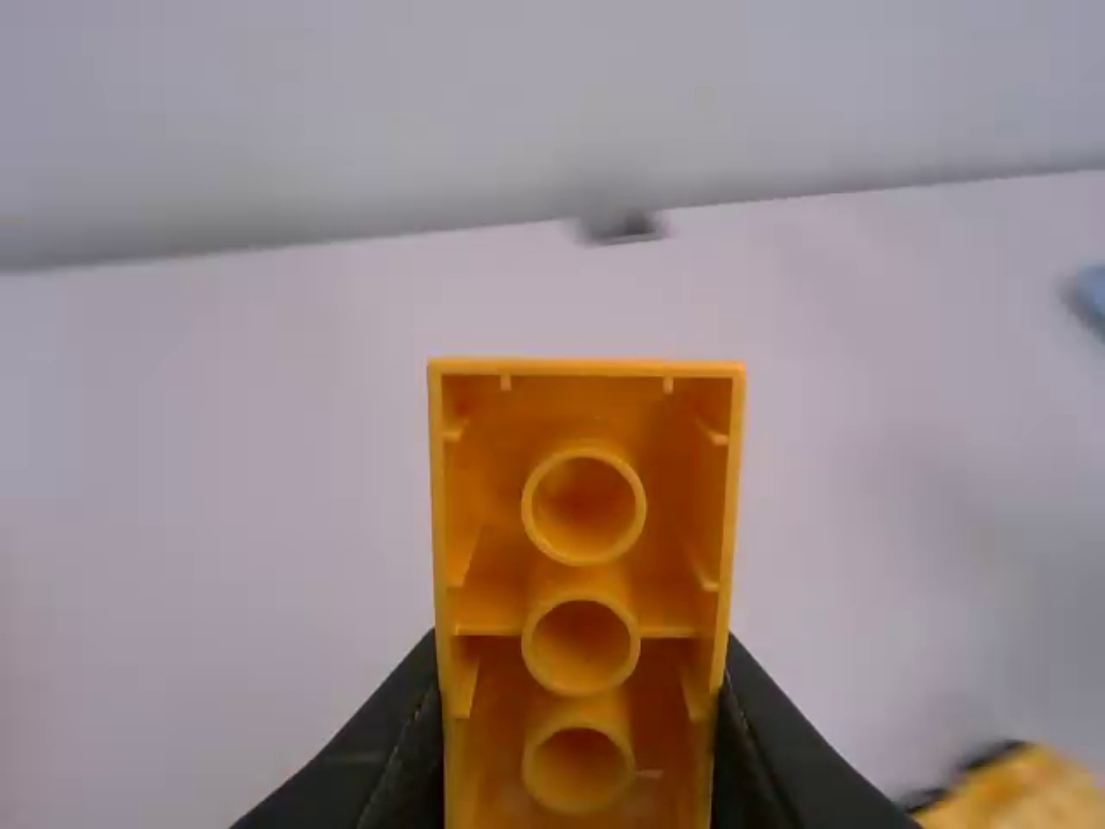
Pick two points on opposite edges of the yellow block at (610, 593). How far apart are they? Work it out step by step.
Physical span ≈ 3.4 cm
Endpoints: (434, 593), (731, 593)
Span in pixels = 731 − 434 = 297 px
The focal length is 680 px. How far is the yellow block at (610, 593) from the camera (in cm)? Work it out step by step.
Distance = focal length × physical span / span in pixels = 680 × 3.4 / 297 = 7.8 cm
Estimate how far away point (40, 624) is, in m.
0.245
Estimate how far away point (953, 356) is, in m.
0.463
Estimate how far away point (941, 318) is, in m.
0.487
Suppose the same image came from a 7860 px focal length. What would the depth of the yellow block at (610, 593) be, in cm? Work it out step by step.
Distance = focal length × physical span / span in pixels = 7860 × 3.4 / 297 = 90.0 cm
